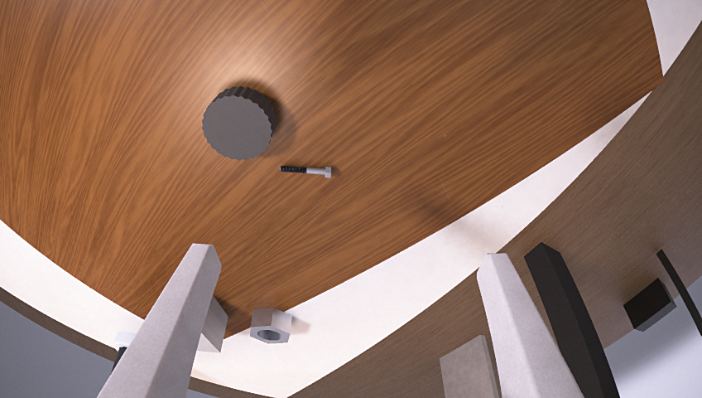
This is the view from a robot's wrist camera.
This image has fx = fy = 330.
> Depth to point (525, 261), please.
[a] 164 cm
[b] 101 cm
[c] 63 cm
a
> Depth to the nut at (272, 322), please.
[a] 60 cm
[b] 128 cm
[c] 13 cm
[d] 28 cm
d
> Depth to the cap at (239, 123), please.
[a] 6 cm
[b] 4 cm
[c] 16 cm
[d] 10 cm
c
